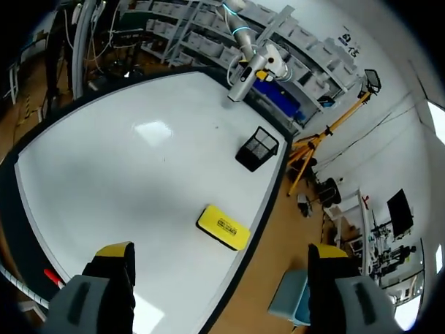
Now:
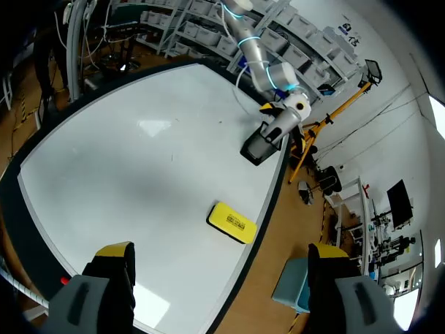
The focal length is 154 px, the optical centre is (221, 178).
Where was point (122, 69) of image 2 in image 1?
[126, 75]
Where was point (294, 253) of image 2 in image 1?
[293, 265]
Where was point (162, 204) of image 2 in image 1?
[151, 204]
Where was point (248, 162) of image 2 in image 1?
[244, 168]
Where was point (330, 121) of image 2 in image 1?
[330, 133]
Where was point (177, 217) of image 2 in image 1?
[166, 218]
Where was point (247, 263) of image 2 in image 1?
[239, 270]
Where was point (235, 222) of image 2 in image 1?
[226, 227]
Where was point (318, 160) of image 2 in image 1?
[318, 173]
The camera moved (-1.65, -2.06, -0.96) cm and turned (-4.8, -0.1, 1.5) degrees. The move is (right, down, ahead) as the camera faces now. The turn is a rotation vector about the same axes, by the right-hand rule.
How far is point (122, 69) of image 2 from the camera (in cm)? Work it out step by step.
Same point in image 1: (126, 75)
Lens distortion: too large to triangulate
Estimated depth ≈ 134.0 cm
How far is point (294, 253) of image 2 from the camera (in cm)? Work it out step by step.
Same point in image 1: (293, 265)
Lens distortion: too large to triangulate
Estimated depth ≈ 139.3 cm
